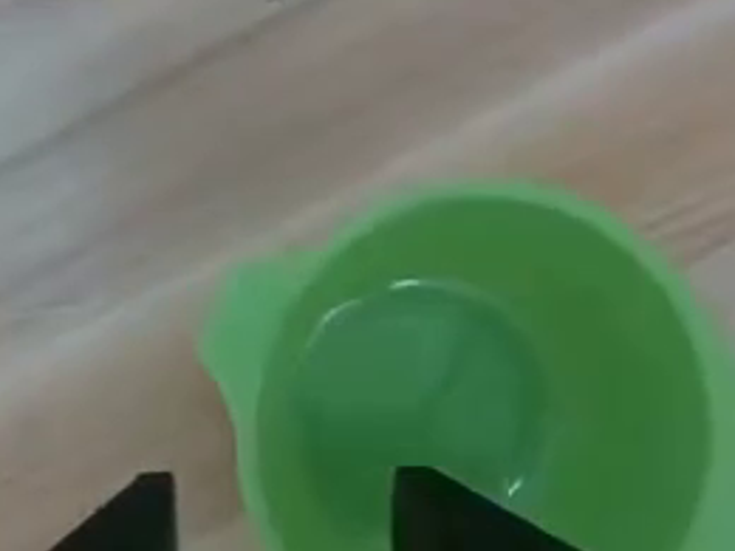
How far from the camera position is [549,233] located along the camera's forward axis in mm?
146

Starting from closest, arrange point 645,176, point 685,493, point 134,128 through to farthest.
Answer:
1. point 685,493
2. point 134,128
3. point 645,176

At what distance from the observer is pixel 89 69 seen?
16.4 cm

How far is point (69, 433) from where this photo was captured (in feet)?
0.514

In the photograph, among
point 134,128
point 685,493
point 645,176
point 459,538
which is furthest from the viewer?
point 645,176

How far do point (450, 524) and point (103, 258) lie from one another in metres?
0.095

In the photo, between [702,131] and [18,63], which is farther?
[702,131]

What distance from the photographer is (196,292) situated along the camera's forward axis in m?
0.165

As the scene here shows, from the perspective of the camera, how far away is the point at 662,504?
14.7 cm

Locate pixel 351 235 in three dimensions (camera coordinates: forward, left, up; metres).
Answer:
(0.134, 0.003, 0.006)

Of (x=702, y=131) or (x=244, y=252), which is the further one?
(x=702, y=131)

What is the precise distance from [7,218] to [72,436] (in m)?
0.041

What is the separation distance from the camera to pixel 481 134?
182 mm

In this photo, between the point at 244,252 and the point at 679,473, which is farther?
the point at 244,252

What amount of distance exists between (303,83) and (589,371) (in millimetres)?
72

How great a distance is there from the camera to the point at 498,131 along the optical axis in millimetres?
183

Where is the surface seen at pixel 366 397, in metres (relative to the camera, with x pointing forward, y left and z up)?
(0.166, 0.001, -0.022)

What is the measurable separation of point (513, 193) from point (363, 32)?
0.182ft

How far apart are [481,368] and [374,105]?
0.053 metres

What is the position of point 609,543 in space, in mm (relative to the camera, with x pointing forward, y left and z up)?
(151, -38, -43)

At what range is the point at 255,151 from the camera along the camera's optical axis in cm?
17.0

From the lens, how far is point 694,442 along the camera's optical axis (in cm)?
14.6

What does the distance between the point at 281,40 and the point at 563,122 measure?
56 millimetres
